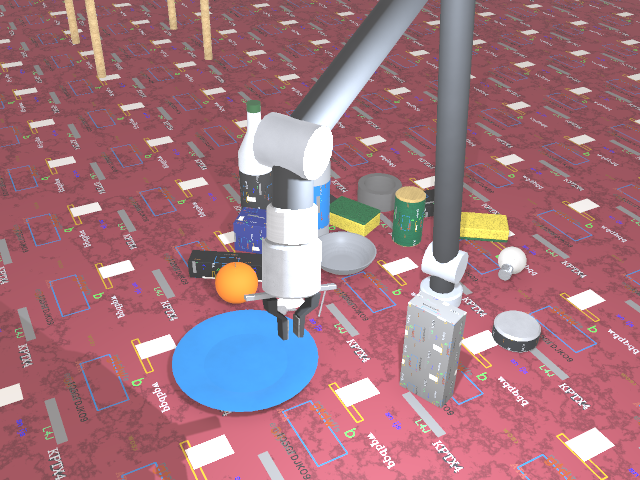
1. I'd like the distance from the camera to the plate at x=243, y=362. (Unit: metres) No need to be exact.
It's roughly 1.3 meters from the lens.
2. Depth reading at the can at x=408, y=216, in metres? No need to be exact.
Close to 1.5 meters.
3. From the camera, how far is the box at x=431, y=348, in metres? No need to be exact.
1.1 meters or so.
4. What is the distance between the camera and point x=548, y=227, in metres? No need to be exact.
Depth: 1.6 meters.
